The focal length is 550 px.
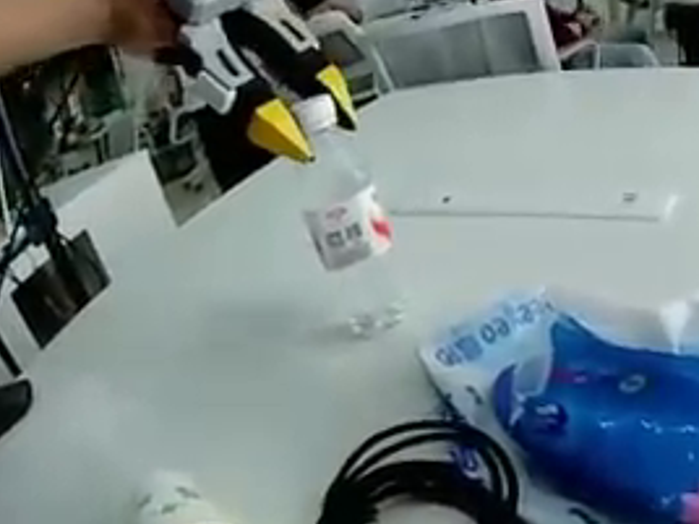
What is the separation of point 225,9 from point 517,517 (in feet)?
1.19

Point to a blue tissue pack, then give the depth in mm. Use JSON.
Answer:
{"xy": [658, 415], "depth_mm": 202}

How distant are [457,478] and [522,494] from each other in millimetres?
39

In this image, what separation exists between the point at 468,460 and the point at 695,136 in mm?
528

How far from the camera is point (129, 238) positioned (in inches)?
87.80

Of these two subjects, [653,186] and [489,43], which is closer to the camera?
[653,186]

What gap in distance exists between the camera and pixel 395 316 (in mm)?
440

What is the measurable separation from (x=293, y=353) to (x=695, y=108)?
63.9cm

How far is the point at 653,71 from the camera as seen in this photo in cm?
87.0

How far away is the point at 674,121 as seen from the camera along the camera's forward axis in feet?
2.06

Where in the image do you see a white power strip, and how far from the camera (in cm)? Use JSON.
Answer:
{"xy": [530, 204], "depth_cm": 54.0}

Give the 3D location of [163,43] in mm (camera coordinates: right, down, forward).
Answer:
(-148, -151, 362)

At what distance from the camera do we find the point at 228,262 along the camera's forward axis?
707mm

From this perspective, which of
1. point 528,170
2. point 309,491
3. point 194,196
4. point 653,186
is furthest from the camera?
point 194,196

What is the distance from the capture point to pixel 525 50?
1.13 m

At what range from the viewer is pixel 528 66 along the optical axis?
114.3 cm

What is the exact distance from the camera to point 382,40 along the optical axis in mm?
1328

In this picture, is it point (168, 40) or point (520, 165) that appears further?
point (520, 165)

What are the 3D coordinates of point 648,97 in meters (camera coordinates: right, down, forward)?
(0.447, -0.271, 0.742)

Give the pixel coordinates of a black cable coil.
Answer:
(416,522)
